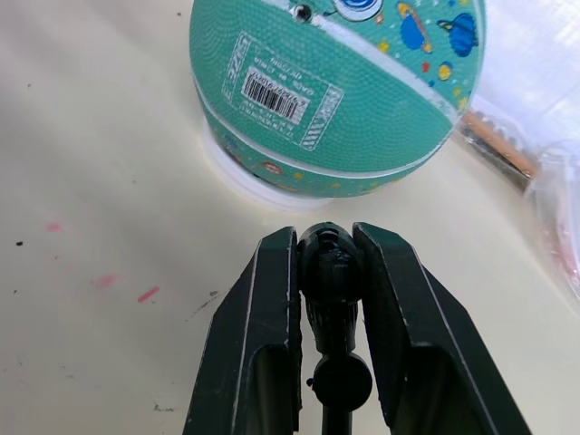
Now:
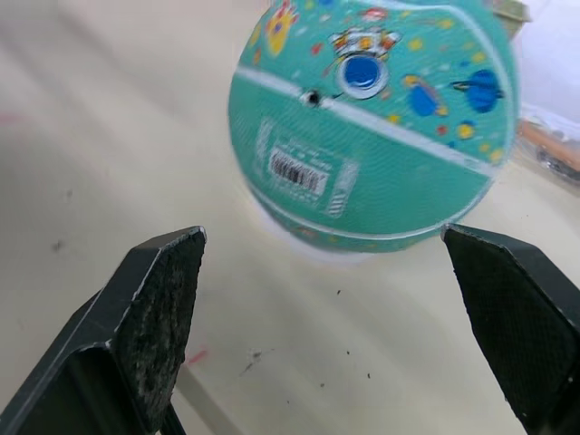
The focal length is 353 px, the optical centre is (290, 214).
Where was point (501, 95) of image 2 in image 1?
[476, 43]
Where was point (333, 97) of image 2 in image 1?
[325, 15]
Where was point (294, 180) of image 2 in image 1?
[270, 106]
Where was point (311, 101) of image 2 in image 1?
[299, 16]
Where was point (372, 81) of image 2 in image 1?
[366, 2]
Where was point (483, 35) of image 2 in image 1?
out of view
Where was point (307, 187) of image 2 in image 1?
[284, 114]
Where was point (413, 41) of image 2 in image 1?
out of view
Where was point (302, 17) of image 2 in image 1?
out of view
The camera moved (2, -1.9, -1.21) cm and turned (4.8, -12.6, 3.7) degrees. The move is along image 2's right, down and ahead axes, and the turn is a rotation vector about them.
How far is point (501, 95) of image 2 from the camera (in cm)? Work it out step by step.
Same point in image 1: (476, 43)
Lens distortion: small
With the camera's turn undone = (476, 43) rotated by (-4.8, 12.6, -3.7) degrees = (566, 40)
Parallax in x = 566 - 501 = 65 px
Pixels from centre = 566 - 290 = 276 px
Depth = (focal length * move right - pixels from centre * move ahead) / parallax = (353 * 2 - 276 * (-1.21)) / 65 = (706 - (-333.96)) / 65 = 1039.96 / 65 = 16.0 cm
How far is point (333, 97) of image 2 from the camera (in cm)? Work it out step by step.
Same point in image 1: (325, 15)
Lens distortion: small
With the camera's turn undone = (325, 15) rotated by (-4.8, 12.6, -3.7) degrees = (391, 41)
Parallax in x = 391 - 333 = 58 px
Pixels from centre = 391 - 290 = 101 px
Depth = (focal length * move right - pixels from centre * move ahead) / parallax = (353 * 2 - 101 * (-1.21)) / 58 = (706 - (-122.21)) / 58 = 828.21 / 58 = 14.3 cm
